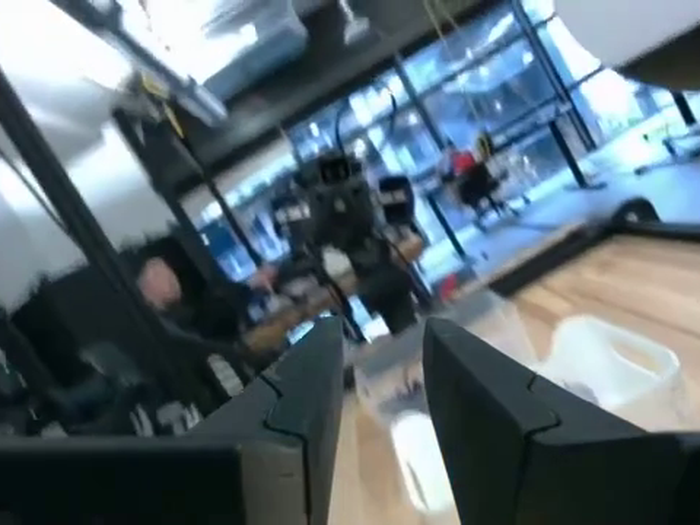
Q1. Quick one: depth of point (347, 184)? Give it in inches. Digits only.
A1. 25.0

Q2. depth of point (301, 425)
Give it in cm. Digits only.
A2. 6.0

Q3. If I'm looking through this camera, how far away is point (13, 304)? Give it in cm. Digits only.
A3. 343.7

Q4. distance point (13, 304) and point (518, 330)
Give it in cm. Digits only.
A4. 393.4

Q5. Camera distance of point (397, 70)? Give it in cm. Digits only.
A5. 444.3

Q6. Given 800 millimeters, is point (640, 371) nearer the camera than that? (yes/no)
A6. yes

